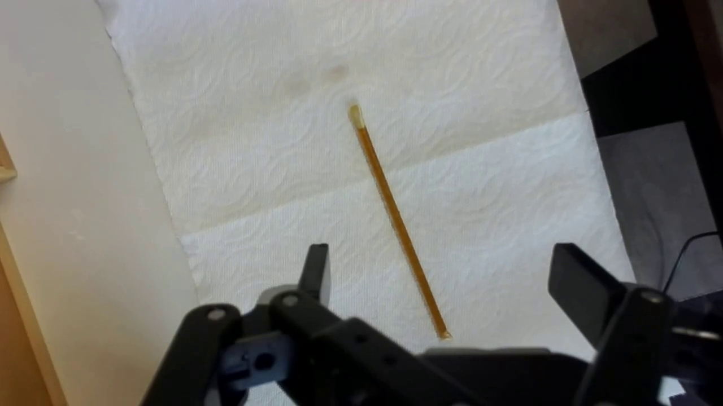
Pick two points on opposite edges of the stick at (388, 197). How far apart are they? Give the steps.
Actual size ≈ 16.4 cm
Opposite edges: (351, 104), (445, 339)
Apparent size = sqrt((445 - 351)^2 + (339 - 104)^2) = 253 px
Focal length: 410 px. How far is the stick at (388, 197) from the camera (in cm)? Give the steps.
Depth = focal length * actual size / apparent size = 410 * 16.4 / 253 = 26.6 cm
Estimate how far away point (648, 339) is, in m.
0.091
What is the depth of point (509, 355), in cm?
9.6
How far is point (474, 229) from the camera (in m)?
0.264
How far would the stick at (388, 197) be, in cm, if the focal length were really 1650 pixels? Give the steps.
Depth = focal length * actual size / apparent size = 1650 * 16.4 / 253 = 107.0 cm
